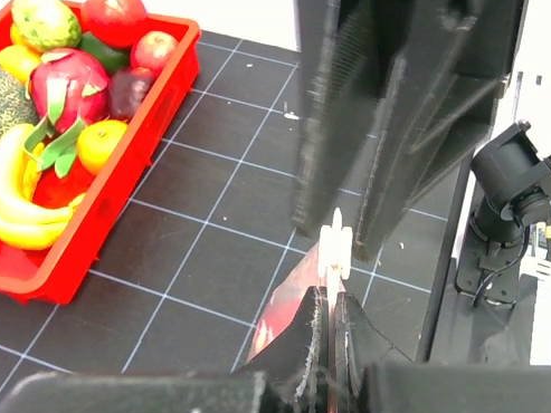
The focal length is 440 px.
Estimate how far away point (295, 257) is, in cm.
52.5
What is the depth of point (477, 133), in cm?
17.1
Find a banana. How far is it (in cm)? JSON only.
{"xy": [11, 171], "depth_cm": 49.7}
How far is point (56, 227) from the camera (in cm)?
48.0
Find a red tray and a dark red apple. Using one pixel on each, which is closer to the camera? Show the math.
Red tray: at (48, 275), depth ≈ 42.2 cm
Dark red apple: at (153, 51), depth ≈ 59.7 cm
Compare the depths: 42.2 < 59.7
Closer to the camera: red tray
